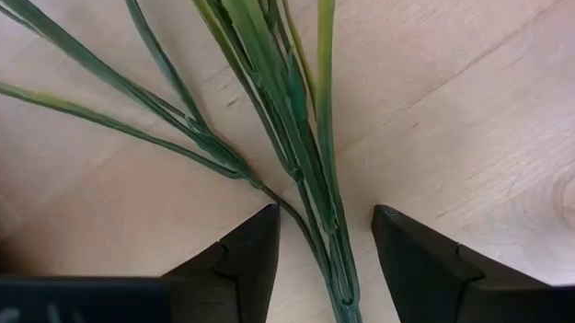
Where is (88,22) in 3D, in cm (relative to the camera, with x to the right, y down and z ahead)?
(-6.6, -4.6, 10.0)

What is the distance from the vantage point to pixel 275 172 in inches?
4.11

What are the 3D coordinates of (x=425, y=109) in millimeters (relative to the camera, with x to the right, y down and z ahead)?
(46, -17, 98)

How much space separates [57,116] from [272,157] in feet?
0.254

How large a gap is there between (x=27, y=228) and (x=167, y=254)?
5.5cm

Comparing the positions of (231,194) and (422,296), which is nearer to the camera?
(422,296)

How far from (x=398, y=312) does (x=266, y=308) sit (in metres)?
0.038

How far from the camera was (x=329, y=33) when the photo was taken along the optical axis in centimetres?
9.6

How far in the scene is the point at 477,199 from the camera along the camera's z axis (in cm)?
10.2

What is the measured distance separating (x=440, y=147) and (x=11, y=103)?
15.0cm

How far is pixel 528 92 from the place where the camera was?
0.096 meters

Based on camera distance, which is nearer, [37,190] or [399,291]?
[399,291]

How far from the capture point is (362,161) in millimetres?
102

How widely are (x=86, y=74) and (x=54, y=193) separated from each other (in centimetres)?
4.6

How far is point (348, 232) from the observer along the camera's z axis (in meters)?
0.106

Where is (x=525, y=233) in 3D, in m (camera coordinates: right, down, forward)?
(0.084, 0.025, 0.103)

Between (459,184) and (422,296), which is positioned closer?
(422,296)

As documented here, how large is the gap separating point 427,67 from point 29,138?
140mm

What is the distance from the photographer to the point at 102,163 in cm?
10.7

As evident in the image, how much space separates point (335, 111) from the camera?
0.328 feet

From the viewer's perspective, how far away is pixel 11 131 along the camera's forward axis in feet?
0.350
